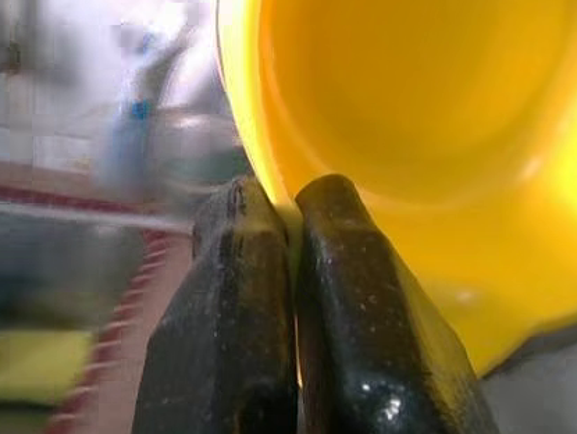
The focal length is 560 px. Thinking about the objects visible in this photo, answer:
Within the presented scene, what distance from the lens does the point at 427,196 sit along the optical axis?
0.15 metres

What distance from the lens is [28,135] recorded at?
523mm

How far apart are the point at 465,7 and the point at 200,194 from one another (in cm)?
30.5

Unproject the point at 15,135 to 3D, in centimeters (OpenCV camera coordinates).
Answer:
(-26.7, -7.9, 52.3)

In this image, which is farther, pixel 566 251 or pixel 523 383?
pixel 523 383

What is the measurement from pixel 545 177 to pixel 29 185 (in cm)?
44.8

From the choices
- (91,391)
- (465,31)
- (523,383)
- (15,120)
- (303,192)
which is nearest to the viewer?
(303,192)

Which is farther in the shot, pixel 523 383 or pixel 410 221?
pixel 523 383

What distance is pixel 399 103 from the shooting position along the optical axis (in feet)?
0.48

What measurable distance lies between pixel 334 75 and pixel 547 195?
0.07 meters

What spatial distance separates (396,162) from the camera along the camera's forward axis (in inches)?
5.92

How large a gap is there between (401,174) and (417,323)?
0.09m

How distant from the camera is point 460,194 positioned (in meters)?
0.16

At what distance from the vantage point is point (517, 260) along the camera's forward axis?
0.499 feet

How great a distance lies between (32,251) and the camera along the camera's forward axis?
0.47 meters

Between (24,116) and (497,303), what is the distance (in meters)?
0.49

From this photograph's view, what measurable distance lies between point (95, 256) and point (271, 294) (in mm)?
428

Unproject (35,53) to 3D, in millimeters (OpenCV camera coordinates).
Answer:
(-235, -151, 491)

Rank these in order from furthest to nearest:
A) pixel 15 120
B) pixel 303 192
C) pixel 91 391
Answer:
1. pixel 15 120
2. pixel 91 391
3. pixel 303 192

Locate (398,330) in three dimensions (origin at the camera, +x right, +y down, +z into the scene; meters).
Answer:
(0.011, 0.012, 0.063)

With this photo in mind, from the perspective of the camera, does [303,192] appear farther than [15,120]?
No

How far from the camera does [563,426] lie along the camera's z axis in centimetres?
40.9

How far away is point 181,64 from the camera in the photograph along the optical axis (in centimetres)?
49.0
